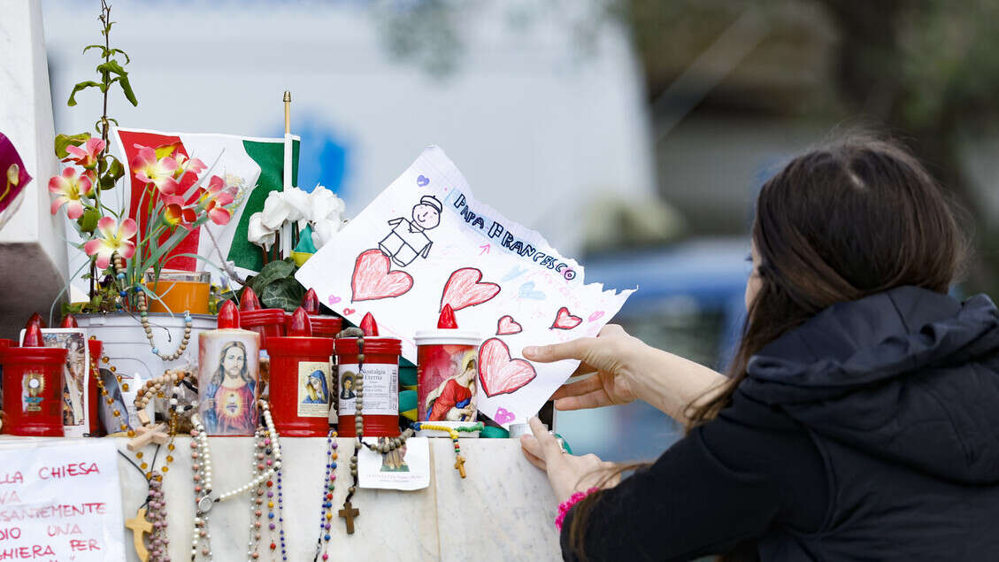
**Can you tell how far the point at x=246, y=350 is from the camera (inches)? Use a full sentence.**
The z-distance from the camera to the point at x=246, y=350 is 64.3 in.

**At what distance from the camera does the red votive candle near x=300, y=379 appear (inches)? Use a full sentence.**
The red votive candle near x=300, y=379 has a depth from the camera of 64.7 in.

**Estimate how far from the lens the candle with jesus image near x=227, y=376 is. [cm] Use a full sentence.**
The candle with jesus image near x=227, y=376 lies at roughly 162.4 cm from the camera.

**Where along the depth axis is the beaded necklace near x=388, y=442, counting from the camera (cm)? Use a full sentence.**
The beaded necklace near x=388, y=442 appears at a camera distance of 166.0 cm.

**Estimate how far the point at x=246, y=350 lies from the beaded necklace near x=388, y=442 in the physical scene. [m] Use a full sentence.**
The Euclidean distance from the beaded necklace near x=388, y=442 to the point at x=246, y=350 measures 0.182 m.

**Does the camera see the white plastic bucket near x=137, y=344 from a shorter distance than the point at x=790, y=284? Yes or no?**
no

